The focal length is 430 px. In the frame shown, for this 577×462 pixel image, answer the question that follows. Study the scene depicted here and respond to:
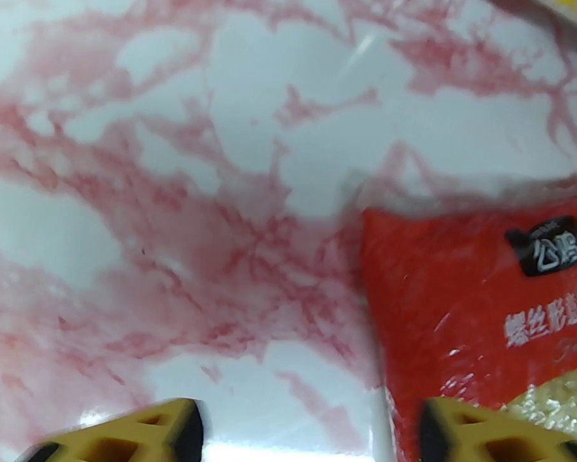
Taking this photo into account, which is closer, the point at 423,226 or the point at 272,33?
the point at 423,226

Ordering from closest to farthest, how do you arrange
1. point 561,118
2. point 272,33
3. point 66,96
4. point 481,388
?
point 481,388, point 66,96, point 272,33, point 561,118

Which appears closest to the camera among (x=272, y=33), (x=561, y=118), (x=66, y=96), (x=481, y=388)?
(x=481, y=388)

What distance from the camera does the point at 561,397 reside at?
0.524ft

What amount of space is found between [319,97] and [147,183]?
0.09 metres

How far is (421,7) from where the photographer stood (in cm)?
20.6

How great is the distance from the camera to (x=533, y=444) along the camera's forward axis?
0.206 ft

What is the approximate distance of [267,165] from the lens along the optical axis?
7.18 inches

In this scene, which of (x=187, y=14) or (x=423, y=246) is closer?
(x=423, y=246)

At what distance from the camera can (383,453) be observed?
18.2cm

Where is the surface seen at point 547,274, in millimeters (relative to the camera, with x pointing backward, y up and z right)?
(-155, -20, 109)

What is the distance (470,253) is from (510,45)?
152mm

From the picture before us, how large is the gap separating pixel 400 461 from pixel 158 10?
23.7cm

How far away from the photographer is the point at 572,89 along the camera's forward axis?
0.738 ft

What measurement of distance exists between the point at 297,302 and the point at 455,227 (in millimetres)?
72

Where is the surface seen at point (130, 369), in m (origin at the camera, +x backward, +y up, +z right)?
(-0.164, -0.059, -0.067)

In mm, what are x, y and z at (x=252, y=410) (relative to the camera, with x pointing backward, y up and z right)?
(-172, -78, -16)

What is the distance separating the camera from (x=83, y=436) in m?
0.07

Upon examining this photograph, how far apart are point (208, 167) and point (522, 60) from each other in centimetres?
19.7

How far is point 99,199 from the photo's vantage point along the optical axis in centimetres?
16.8

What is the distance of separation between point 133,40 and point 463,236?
16.8cm

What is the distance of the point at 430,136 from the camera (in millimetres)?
199

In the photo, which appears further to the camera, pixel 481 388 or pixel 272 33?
pixel 272 33
